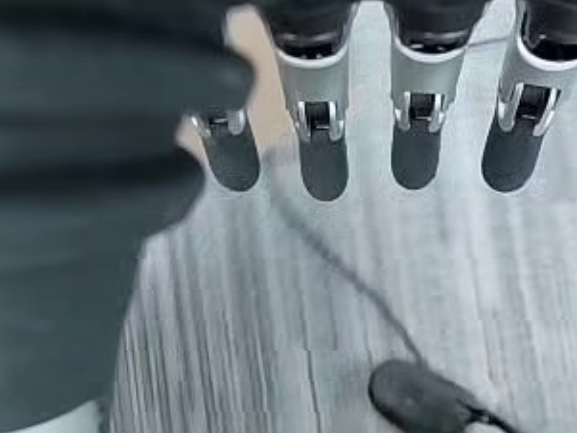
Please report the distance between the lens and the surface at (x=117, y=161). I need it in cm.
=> 5.7
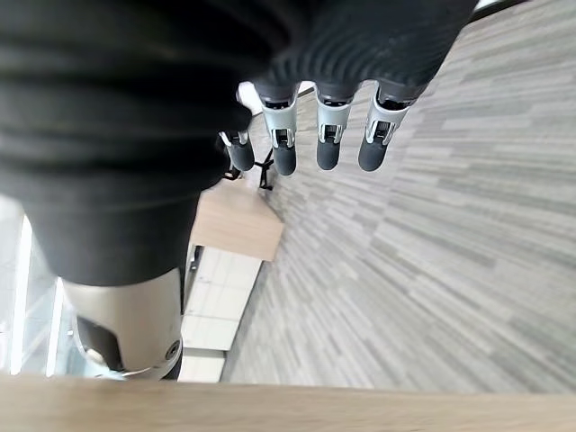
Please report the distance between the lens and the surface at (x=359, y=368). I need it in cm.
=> 101.3
